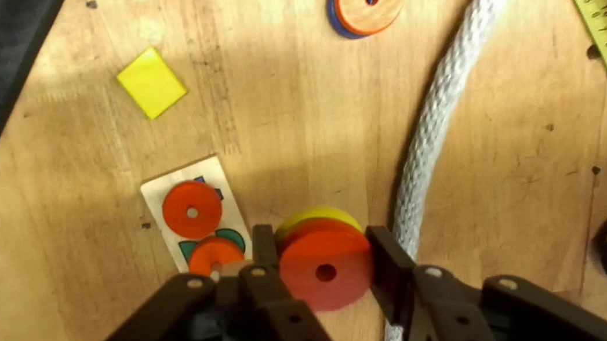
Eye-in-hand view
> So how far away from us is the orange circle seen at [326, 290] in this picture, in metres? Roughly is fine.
0.15 metres
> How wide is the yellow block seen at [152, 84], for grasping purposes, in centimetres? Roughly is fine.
3 centimetres
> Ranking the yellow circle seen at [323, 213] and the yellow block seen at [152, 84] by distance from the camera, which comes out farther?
the yellow block
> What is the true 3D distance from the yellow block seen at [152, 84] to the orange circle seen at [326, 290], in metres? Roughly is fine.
0.17 metres
